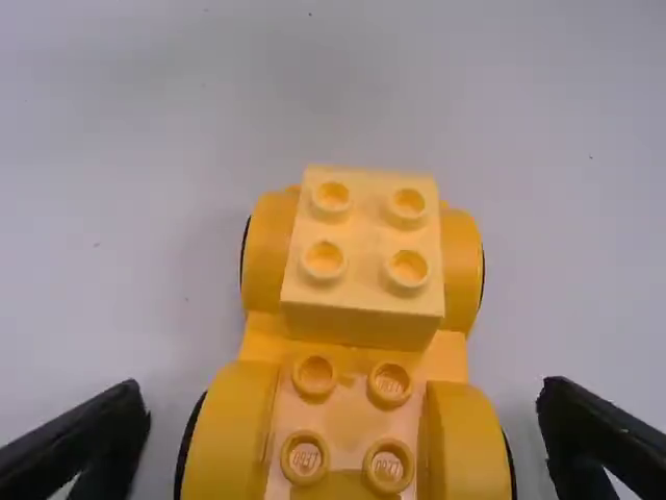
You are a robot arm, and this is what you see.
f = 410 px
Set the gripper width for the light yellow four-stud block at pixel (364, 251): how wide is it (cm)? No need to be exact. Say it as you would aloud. three centimetres
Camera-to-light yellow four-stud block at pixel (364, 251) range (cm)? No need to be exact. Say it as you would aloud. nine centimetres
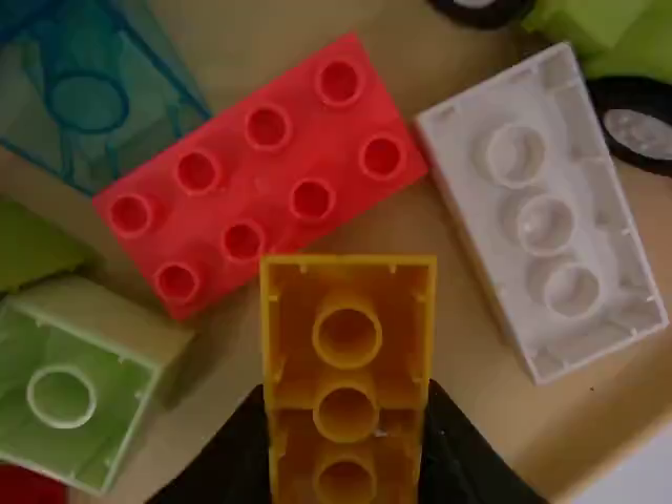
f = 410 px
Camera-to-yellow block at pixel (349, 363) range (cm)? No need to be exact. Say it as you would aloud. eight centimetres
